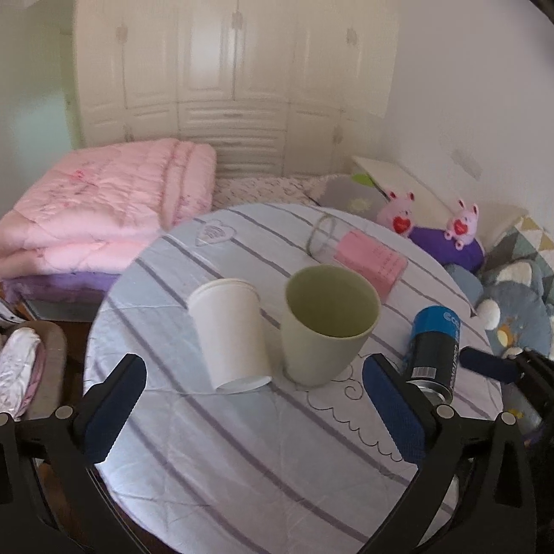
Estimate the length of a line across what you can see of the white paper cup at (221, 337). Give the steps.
Physical size ≈ 6.1 cm
Edges: (199, 345), (263, 325)
Size in pixels = √((263 - 199)² + (345 - 325)²) = 67 px
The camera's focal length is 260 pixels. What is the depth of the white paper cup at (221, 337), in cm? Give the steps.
Distance from the camera = focal length · physical size / size in pixels = 260 · 6.1 / 67 = 23.7 cm
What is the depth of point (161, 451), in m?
0.183
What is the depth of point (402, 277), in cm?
35.8
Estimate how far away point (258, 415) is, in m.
0.218
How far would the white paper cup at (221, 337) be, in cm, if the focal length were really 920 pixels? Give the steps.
Distance from the camera = focal length · physical size / size in pixels = 920 · 6.1 / 67 = 83.8 cm
